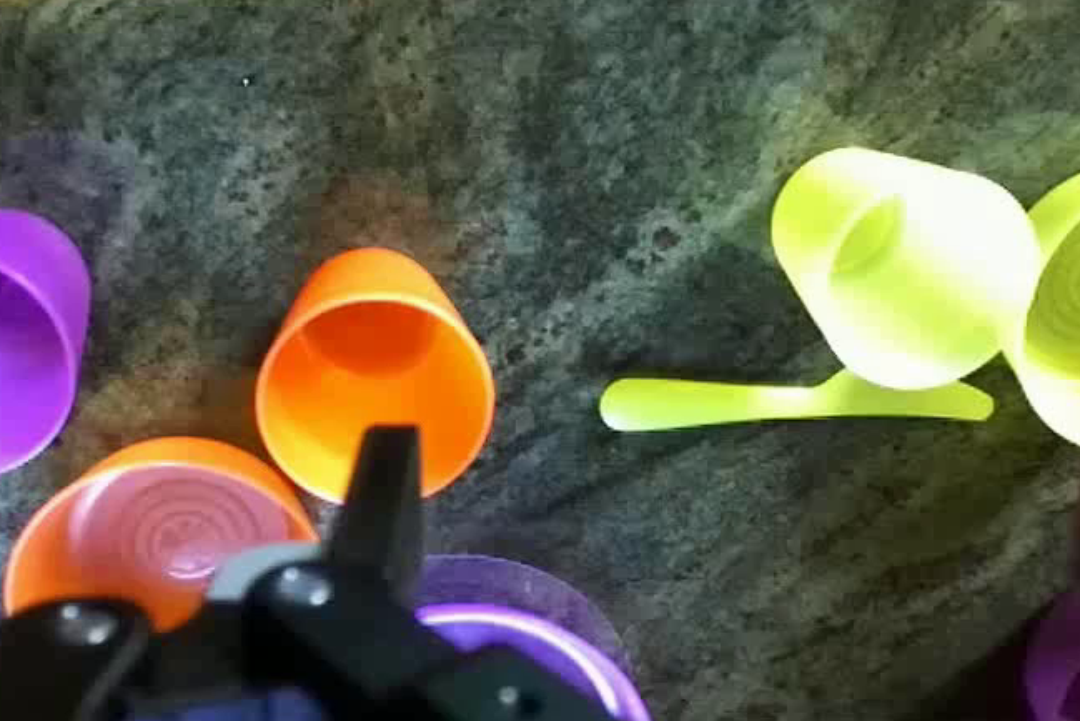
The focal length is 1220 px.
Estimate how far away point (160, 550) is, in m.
0.500
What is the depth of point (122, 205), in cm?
45.0
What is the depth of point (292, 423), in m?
0.425
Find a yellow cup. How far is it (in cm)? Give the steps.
Pixel: (902, 233)
Opposite edges: (772, 241), (1026, 304)
Span in pixels = √((1026 - 772)² + (304 - 241)²) = 262 px
Real span ≈ 9.4 cm
Depth = focal length × real span / span in pixels = 1220 × 9.4 / 262 = 43.8 cm
